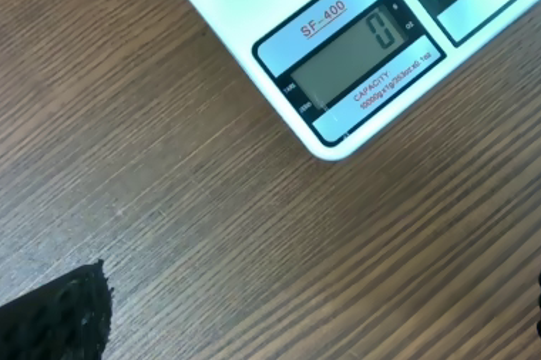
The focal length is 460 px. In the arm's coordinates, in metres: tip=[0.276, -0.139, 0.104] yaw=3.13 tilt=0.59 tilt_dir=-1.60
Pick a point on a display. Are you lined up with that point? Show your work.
Display: pixel (356, 53)
Going straight down, the gripper lands at: (329, 238)
Error right in the image: about 0.010 m
Error up in the image: about 0.081 m
Image right, in the arm's axes = (cos(yaw), sin(yaw)) = (cos(3.13), sin(3.13)) = (-1.000, 0.012)
Image up, in the arm's axes = (-sin(yaw), cos(yaw)) = (-0.012, -1.000)
Move = error right * image right + error up * image up = 0.010 * (-1.000, 0.012) + 0.081 * (-0.012, -1.000) = (-0.011, -0.081) m
Target = tip + move = (0.276, -0.139) + (-0.011, -0.081) = (0.265, -0.220) m
Distance to move = sqrt((-0.011)^2 + (-0.081)^2) = 0.082 m
Lined up (within 0.02 m)? 0.082 >= 0.02, so no
